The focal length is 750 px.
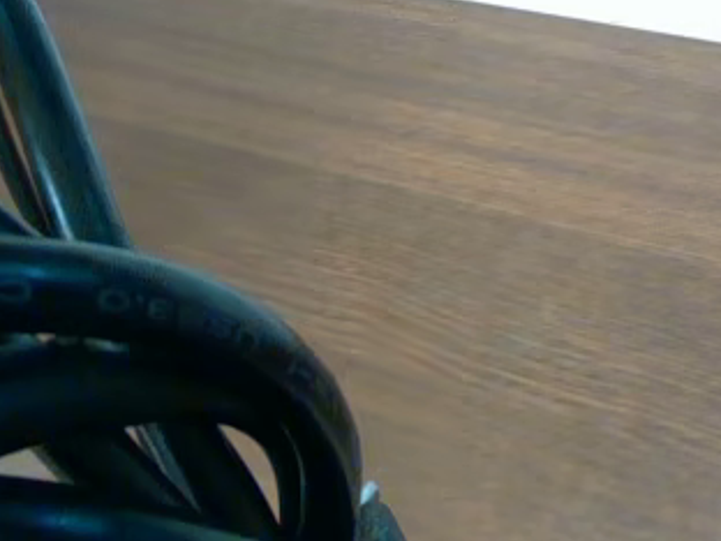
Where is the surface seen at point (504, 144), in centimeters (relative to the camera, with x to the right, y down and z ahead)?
(8.6, -7.5, 45.9)

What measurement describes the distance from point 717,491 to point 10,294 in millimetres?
382

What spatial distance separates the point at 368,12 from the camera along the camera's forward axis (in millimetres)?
514

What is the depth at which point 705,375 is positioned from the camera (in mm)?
391

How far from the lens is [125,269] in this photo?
64 millimetres

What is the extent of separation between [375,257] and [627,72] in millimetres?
191

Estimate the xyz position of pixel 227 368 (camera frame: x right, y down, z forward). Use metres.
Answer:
(-0.013, 0.009, 0.071)

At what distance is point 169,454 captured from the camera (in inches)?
3.02

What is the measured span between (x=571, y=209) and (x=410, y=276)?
0.326 feet

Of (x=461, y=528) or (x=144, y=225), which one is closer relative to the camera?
(x=461, y=528)

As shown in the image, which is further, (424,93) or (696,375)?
(424,93)

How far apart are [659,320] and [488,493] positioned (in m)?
0.129

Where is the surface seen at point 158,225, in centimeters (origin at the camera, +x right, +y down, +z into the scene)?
(-12.9, -2.9, 47.0)

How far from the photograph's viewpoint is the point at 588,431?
0.387 metres

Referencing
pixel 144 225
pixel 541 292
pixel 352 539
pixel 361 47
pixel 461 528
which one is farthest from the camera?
pixel 361 47

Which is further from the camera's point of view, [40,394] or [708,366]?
[708,366]

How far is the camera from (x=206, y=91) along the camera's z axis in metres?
0.507

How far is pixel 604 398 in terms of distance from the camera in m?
0.392

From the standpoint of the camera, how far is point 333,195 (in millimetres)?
461

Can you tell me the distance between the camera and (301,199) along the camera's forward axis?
46.3 centimetres

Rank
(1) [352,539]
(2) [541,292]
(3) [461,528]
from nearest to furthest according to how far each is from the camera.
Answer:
(1) [352,539], (3) [461,528], (2) [541,292]

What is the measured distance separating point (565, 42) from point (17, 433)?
47.5 cm

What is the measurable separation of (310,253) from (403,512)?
0.157m
